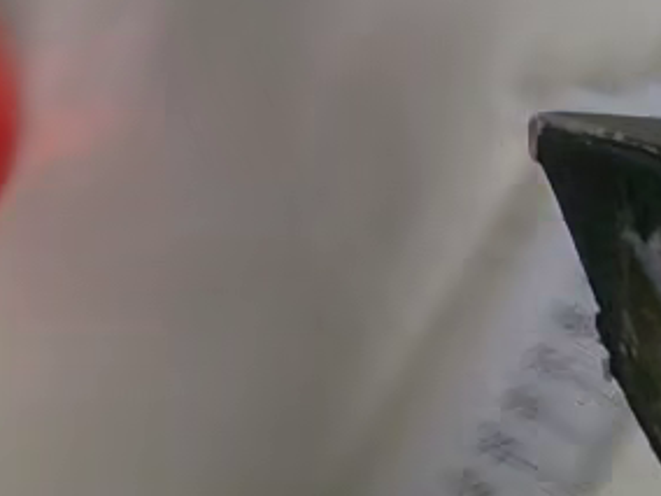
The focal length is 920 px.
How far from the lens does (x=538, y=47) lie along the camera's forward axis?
235 mm

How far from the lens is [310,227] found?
221 mm

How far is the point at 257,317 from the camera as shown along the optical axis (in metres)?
0.22

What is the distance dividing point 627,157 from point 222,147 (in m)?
0.15

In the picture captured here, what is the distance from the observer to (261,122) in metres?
0.23

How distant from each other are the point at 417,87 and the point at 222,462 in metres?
0.10

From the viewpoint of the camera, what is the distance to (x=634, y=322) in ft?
0.29

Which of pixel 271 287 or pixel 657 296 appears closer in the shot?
pixel 657 296

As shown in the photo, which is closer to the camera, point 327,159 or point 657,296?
point 657,296

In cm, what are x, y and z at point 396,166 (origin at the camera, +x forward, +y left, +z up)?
(22.6, -1.5, 2.0)

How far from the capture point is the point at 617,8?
0.781 ft

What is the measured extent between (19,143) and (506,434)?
131 mm

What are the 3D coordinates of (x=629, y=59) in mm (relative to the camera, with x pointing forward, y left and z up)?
(235, -71, 46)

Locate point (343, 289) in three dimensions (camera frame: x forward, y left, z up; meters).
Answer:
(0.219, -0.002, -0.009)

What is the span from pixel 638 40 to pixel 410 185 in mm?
67

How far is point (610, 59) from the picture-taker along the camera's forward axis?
235 millimetres

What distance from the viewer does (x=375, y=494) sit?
209mm

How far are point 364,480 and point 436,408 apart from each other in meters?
0.02

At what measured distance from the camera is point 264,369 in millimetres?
213

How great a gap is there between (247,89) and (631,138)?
151 millimetres
